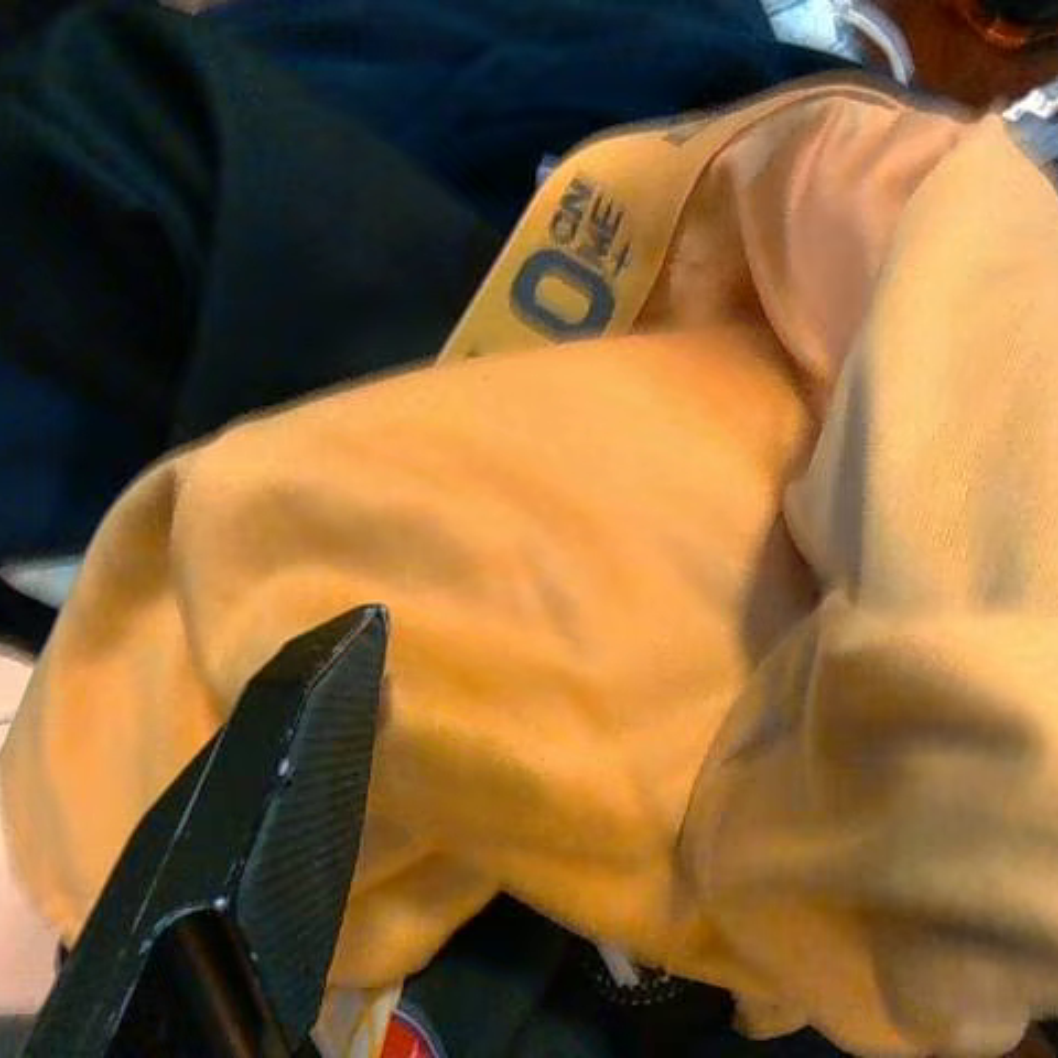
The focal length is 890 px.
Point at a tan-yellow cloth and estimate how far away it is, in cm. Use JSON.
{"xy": [924, 783], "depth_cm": 7.6}
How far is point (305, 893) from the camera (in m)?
0.081
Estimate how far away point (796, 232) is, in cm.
13.8
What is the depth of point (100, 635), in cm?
13.8
